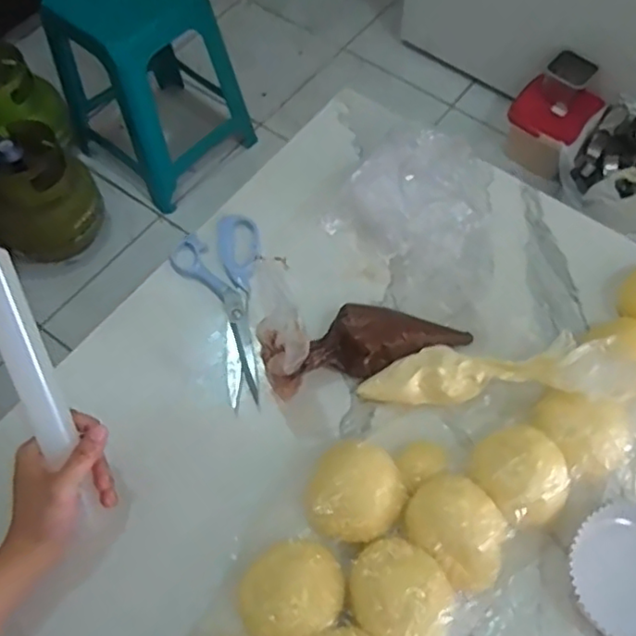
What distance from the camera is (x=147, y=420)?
0.556 meters

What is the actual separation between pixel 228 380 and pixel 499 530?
0.260 metres

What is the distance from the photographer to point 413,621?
42.3 centimetres

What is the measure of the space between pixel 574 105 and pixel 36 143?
1248 mm

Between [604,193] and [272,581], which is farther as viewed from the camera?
[604,193]

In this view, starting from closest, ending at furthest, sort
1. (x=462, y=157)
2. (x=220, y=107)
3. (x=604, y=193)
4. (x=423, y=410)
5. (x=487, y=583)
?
1. (x=487, y=583)
2. (x=423, y=410)
3. (x=462, y=157)
4. (x=604, y=193)
5. (x=220, y=107)

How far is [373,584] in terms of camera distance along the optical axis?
43.8 cm

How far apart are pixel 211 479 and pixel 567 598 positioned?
0.301 meters

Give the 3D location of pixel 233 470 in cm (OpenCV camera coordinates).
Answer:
(-7.1, 12.9, 53.4)

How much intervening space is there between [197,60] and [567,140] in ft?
3.538

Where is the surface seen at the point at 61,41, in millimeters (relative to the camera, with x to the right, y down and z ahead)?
(-573, -621, 1449)

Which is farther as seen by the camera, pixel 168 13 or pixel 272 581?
pixel 168 13

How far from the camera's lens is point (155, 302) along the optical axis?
1.986ft

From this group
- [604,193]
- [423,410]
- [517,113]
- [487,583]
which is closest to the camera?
[487,583]

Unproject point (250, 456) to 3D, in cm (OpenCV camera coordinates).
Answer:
(-5.7, 11.9, 53.7)

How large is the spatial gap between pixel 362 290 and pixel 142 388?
0.219 meters

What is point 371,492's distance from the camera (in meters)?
0.506

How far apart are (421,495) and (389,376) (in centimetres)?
10.7

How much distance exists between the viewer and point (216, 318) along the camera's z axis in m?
0.593

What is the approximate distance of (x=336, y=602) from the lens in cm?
44.7

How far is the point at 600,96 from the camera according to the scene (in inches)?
57.54

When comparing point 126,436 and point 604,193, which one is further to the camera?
point 604,193

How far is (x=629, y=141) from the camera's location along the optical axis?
1.426 metres
